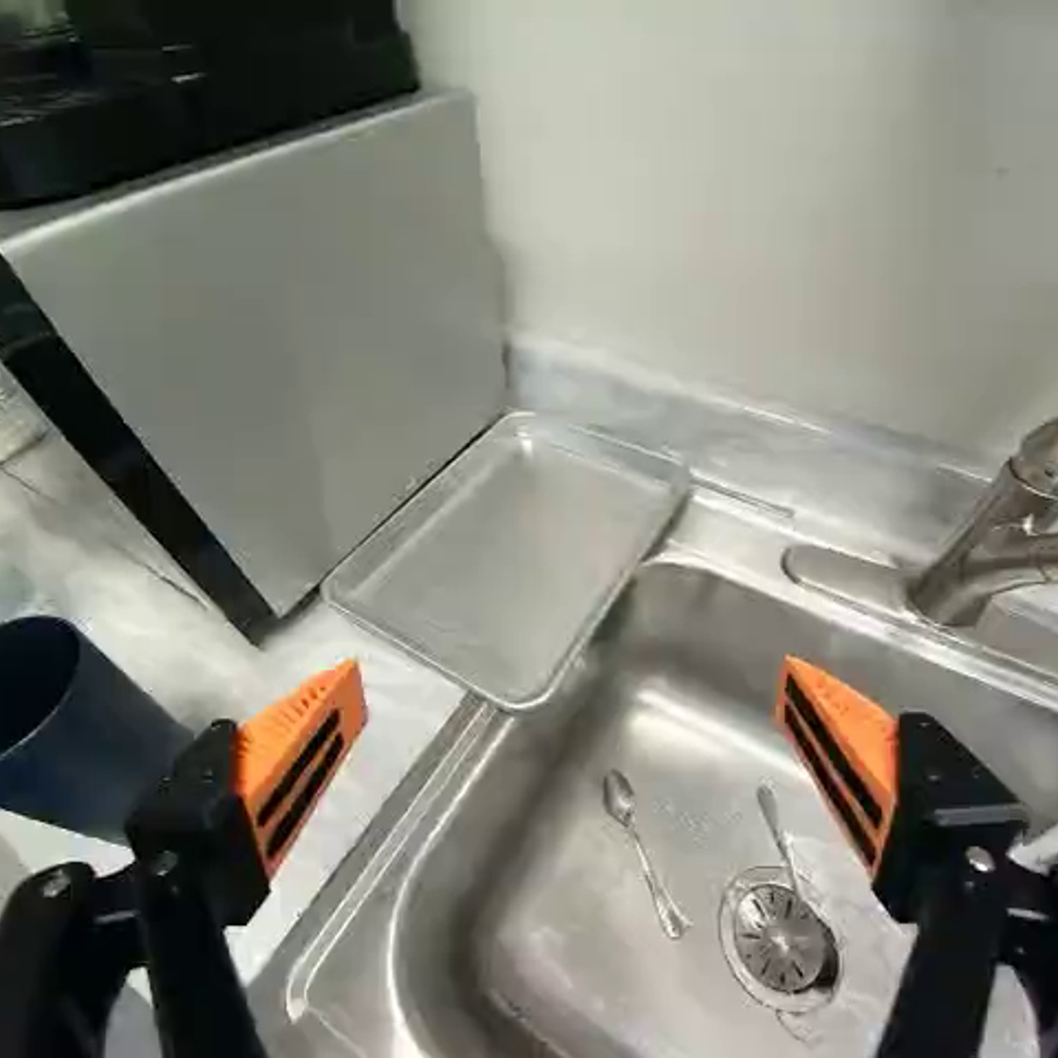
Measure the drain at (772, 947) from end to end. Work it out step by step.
True size ~ 9.6 cm
Edges: (736, 978), (814, 913)
Size in the image = sqrt((814 - 736)**2 + (978 - 913)**2) = 102 px
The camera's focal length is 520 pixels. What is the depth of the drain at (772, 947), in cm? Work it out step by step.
Depth = focal length * true size / size in the image = 520 * 9.6 / 102 = 48.9 cm
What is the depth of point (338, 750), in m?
0.165
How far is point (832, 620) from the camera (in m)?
0.471
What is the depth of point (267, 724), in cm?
13.8
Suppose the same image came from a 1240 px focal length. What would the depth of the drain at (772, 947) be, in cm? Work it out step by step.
Depth = focal length * true size / size in the image = 1240 * 9.6 / 102 = 116.7 cm
